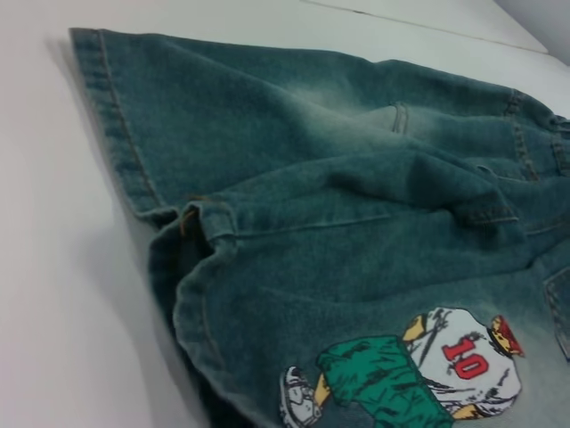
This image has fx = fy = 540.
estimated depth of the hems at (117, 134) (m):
0.286
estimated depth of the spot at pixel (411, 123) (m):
0.418
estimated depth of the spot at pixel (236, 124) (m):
0.334
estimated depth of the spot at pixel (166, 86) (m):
0.332
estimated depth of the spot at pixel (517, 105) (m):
0.509
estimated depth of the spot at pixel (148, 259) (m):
0.235
